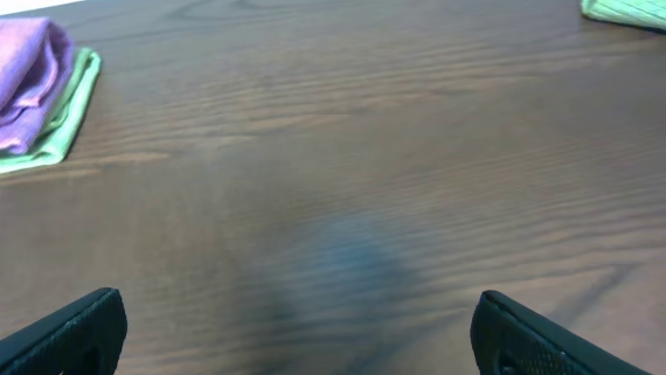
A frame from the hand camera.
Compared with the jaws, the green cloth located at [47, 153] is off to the left.
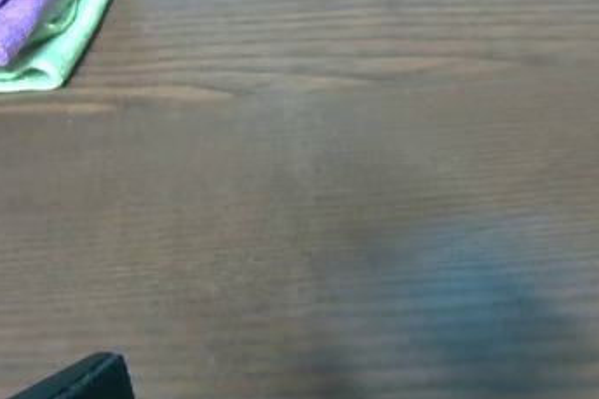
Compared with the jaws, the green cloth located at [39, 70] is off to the left.
